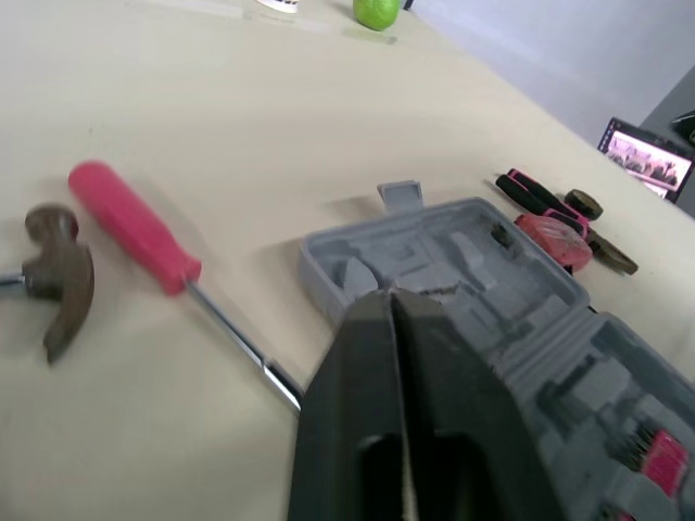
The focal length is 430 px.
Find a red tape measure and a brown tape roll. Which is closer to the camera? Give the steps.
Red tape measure: at (554, 240), depth ≈ 35.4 cm
Brown tape roll: at (583, 201), depth ≈ 43.6 cm
Depths: 35.4 < 43.6
Closer: red tape measure
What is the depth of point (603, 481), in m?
0.203
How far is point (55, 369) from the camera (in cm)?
14.6
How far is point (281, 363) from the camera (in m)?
0.183
